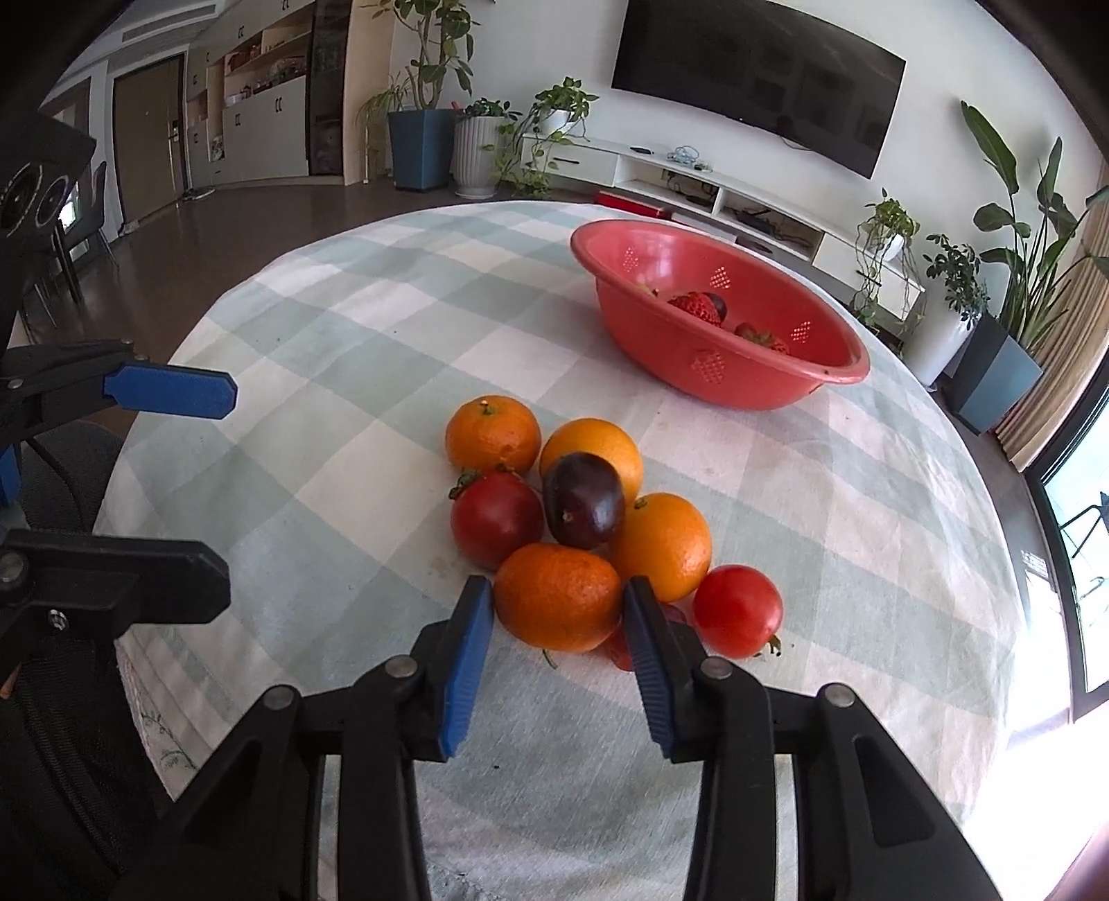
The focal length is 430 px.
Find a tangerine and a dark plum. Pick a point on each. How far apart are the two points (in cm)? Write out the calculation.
Tangerine: at (558, 595), depth ~ 10.9 cm
Dark plum: at (582, 500), depth ~ 11.8 cm
Offset in the image plane ~ 2.6 cm
Depth offset = 11.8 - 10.9 = 0.9 cm
Total distance = sqrt(offset in the image plane**2 + depth offset**2) = sqrt(2.6**2 + 0.9**2) = 2.8 cm
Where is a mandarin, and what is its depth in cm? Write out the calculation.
Location: (492, 436)
Edge pixels: (445, 435), (541, 434)
Size in the image = sqrt((541 - 445)**2 + (435 - 434)**2) = 96 px
True size ~ 3.7 cm
Depth = focal length * true size / size in the image = 430 * 3.7 / 96 = 16.6 cm
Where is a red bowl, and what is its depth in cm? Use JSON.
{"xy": [818, 378], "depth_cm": 16.0}
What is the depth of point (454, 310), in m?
0.253
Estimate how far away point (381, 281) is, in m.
0.268
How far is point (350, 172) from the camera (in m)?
2.129
